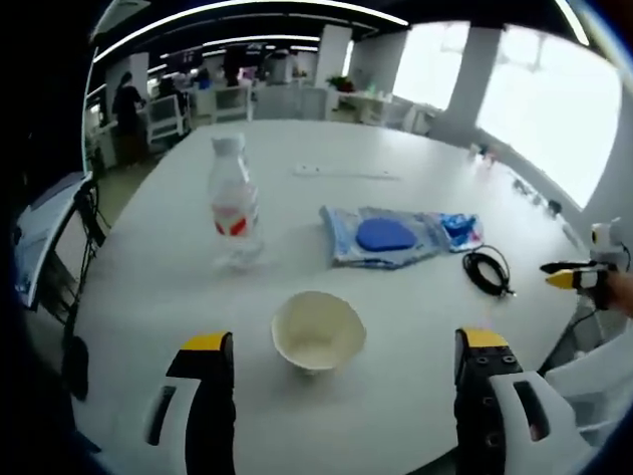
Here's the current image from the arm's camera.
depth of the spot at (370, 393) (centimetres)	18
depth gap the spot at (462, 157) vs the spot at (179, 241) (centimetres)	63
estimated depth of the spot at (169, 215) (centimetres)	36
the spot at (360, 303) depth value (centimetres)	26
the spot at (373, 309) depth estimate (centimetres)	26
